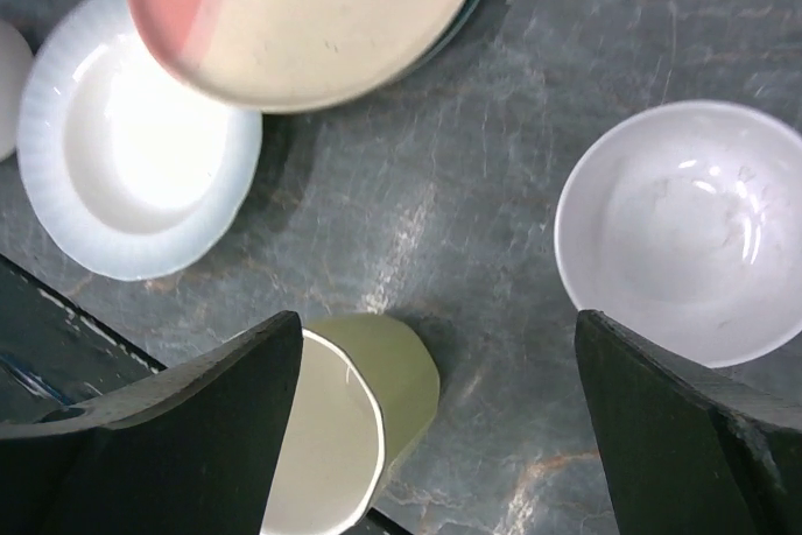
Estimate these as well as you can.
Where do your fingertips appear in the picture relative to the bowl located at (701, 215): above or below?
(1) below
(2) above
1

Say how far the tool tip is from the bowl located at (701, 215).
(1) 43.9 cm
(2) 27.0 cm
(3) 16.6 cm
3

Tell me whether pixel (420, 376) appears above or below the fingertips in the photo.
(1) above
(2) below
2

